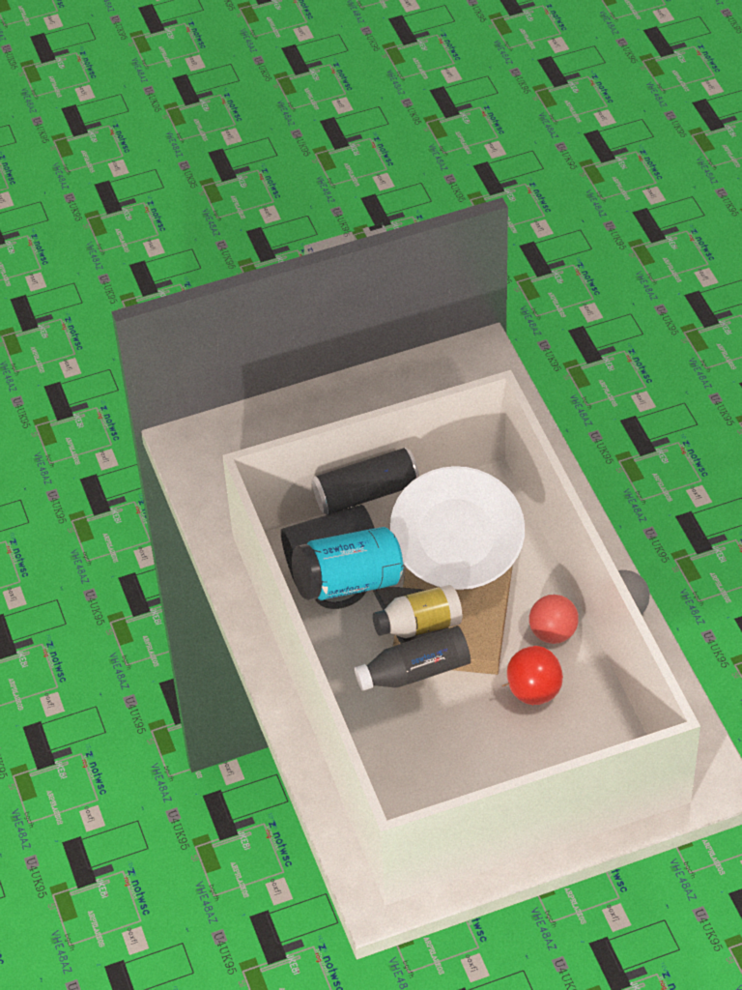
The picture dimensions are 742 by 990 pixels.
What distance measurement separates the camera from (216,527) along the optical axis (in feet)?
11.039

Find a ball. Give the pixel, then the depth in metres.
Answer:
(554,619), 3.177 metres

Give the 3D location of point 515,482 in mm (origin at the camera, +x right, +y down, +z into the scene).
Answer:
(196, -16, 3391)

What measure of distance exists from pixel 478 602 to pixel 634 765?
37.4cm

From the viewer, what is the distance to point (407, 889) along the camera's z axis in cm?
298.8

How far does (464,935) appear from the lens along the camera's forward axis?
12.979 ft

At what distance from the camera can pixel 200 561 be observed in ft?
10.925

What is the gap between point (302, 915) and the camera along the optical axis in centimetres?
398.9

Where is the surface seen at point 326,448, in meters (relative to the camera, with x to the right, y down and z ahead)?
(-0.059, -0.061, 3.266)

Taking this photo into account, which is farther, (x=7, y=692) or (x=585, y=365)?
(x=585, y=365)

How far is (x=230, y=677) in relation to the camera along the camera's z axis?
3.997 meters

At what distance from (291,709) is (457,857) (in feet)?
1.086

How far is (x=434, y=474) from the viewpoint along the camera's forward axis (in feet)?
10.491

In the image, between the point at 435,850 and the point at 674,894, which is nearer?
the point at 435,850

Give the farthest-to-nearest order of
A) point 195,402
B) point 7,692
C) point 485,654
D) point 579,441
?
point 579,441 → point 7,692 → point 195,402 → point 485,654

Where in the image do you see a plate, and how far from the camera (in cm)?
(458,527), 318.6 cm

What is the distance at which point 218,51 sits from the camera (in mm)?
5280

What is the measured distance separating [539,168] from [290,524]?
186.2 centimetres

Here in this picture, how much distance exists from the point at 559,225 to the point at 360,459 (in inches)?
68.13
